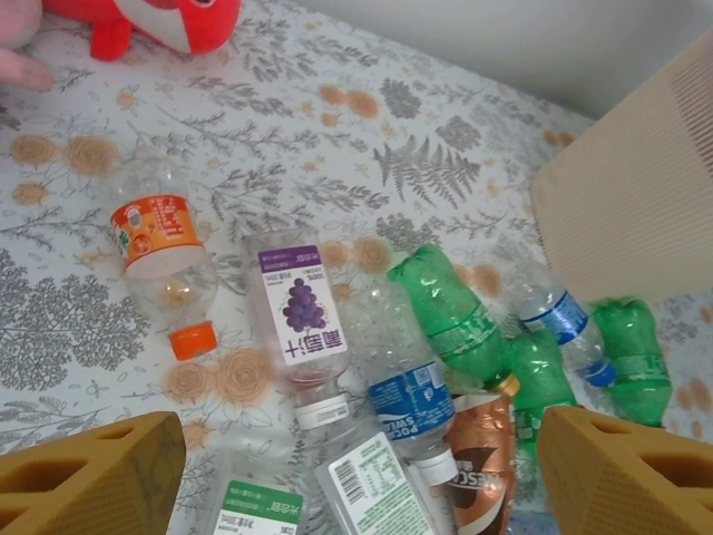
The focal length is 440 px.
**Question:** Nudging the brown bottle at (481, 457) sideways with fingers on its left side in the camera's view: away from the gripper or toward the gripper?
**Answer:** Away from the gripper

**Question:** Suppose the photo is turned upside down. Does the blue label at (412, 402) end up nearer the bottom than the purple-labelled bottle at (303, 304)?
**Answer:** No

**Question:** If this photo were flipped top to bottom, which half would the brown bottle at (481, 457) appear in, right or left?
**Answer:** Right

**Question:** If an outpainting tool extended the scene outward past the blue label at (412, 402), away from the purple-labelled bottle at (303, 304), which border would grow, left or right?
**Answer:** Right

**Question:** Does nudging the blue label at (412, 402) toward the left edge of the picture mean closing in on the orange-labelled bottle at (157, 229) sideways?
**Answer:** Yes

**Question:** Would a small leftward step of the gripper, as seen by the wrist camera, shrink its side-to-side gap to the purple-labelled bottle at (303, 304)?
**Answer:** Yes

